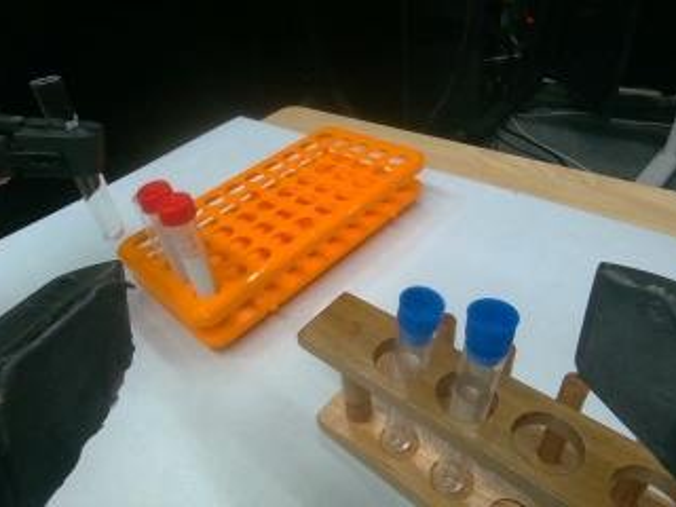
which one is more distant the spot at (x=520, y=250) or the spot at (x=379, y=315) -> The spot at (x=520, y=250)
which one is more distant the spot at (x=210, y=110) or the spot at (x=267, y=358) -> The spot at (x=210, y=110)
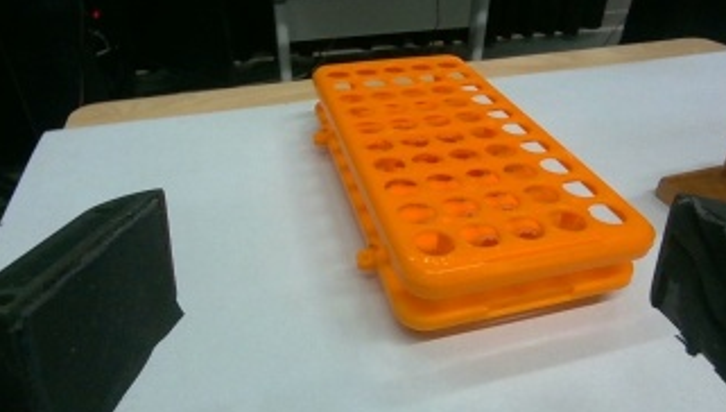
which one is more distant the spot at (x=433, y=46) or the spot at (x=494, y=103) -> The spot at (x=433, y=46)
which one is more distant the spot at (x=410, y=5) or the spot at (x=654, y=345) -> The spot at (x=410, y=5)
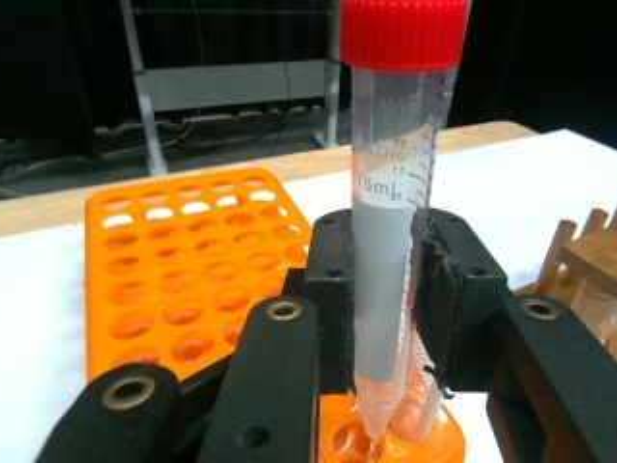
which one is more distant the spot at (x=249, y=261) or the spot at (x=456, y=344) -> The spot at (x=249, y=261)
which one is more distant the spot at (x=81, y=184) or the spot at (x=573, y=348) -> The spot at (x=81, y=184)
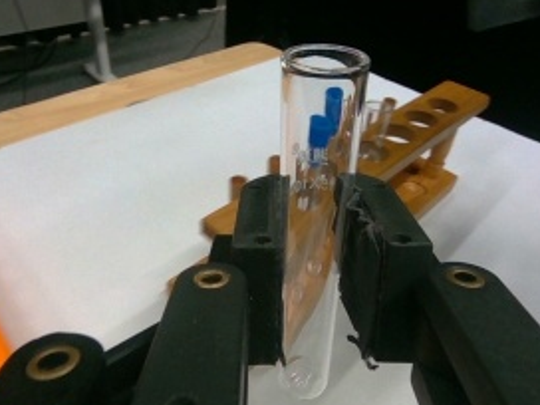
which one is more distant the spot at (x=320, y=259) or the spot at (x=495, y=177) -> The spot at (x=495, y=177)
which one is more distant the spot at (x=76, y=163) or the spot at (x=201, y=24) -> The spot at (x=201, y=24)
